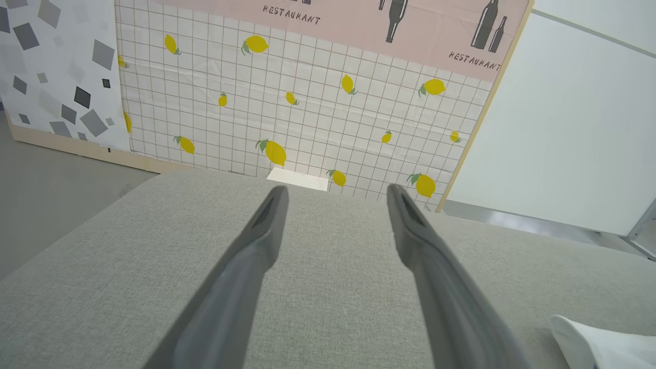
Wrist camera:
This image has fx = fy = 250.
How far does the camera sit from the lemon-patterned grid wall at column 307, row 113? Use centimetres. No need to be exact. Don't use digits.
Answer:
eighty-six centimetres
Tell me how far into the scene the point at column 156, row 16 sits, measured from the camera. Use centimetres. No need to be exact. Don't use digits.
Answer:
seventy-six centimetres
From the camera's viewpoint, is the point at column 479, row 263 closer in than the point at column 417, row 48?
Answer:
yes
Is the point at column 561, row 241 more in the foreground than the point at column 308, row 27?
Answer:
yes
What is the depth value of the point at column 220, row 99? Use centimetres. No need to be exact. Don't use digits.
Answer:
eighty-five centimetres
